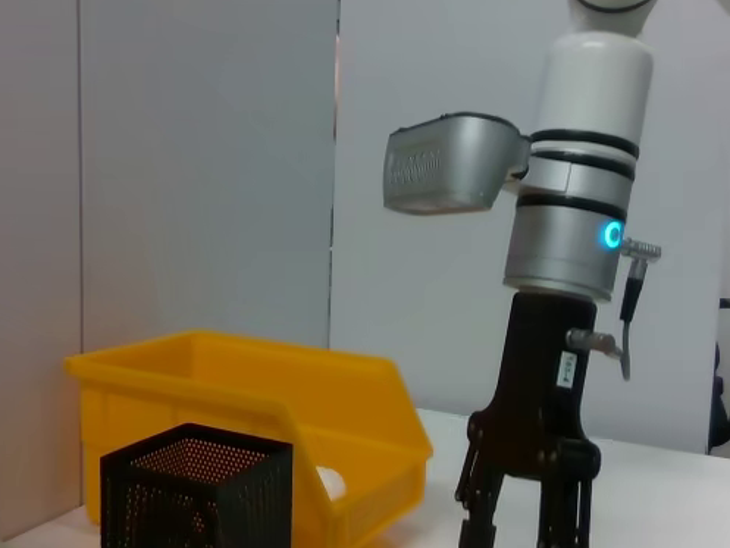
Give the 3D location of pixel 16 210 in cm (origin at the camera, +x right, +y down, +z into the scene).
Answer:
(-22.5, -4.1, 57.0)

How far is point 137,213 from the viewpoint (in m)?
0.683

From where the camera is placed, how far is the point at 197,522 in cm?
41.7

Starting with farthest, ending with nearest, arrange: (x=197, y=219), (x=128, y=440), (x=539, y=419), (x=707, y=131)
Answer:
1. (x=707, y=131)
2. (x=197, y=219)
3. (x=128, y=440)
4. (x=539, y=419)

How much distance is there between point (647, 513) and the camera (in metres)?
0.700

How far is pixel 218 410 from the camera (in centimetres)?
54.7

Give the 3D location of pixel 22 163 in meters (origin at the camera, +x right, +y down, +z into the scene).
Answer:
(-0.221, -0.071, 0.572)

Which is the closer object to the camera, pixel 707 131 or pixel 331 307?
pixel 707 131

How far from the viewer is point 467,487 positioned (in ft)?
1.746

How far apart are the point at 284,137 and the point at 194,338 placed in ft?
0.858

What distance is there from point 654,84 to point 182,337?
0.508 metres

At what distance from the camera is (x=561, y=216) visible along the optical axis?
19.50 inches

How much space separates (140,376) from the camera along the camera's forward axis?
57.1cm

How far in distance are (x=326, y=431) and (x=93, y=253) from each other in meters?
0.214

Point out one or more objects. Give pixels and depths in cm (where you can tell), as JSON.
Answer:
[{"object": "pen holder", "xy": [196, 525], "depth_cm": 41.7}, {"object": "trash can", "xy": [256, 393]}]

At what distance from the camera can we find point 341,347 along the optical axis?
3.317 feet

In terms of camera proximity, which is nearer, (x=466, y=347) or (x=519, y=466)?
(x=519, y=466)

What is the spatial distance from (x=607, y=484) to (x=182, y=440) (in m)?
0.410
